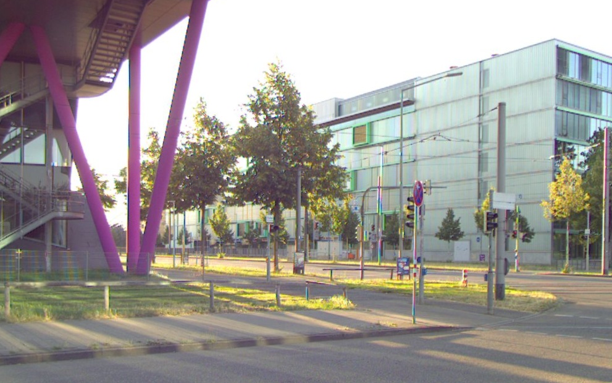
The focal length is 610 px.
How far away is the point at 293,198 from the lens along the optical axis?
125 ft

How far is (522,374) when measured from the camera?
807 centimetres

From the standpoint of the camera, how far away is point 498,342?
11.2m

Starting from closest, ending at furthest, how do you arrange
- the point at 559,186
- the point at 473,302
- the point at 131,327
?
1. the point at 131,327
2. the point at 473,302
3. the point at 559,186

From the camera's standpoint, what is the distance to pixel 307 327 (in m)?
11.9

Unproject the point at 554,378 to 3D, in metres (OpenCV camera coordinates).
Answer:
(3.10, 2.26, 7.81)

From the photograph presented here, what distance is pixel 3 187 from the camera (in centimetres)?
3036

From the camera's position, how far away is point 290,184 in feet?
126

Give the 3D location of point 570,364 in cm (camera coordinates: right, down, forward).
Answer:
(372, 237, 888)

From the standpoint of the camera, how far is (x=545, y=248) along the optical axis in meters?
77.0

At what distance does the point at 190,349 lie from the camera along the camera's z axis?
379 inches

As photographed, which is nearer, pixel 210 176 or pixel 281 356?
pixel 281 356

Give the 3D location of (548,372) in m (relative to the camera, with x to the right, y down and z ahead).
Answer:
(3.16, 2.30, 8.19)

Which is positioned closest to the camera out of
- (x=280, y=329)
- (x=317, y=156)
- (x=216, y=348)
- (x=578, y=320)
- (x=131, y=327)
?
(x=216, y=348)

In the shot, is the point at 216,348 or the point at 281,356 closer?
the point at 281,356

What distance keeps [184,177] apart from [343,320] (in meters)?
35.6

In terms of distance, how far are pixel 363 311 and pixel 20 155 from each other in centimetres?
2627

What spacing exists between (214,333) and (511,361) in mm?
4914

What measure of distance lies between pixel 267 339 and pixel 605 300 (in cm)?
1407

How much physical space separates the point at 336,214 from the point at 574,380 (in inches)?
2035

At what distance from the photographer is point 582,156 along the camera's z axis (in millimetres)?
77468

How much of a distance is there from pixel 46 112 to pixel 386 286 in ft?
66.1

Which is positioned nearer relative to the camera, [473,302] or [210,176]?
[473,302]
